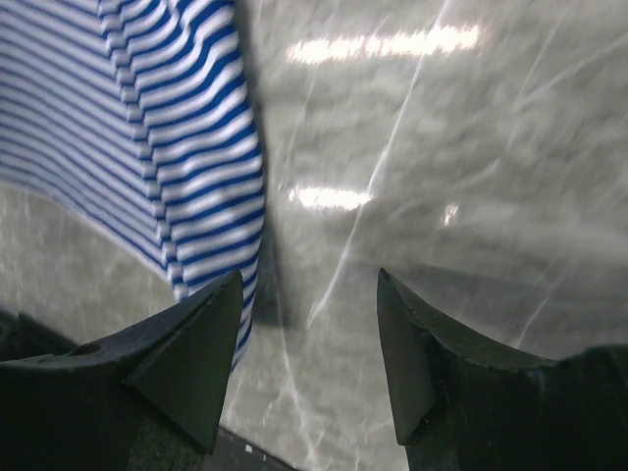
The lateral offset of the striped cloth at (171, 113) from the gripper fingertips is 6.7 cm to the left.
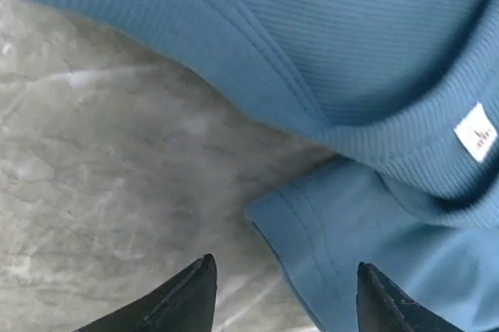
The lateral offset of the ribbed cloth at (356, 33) from the gripper fingertips is 1.9 cm to the right.
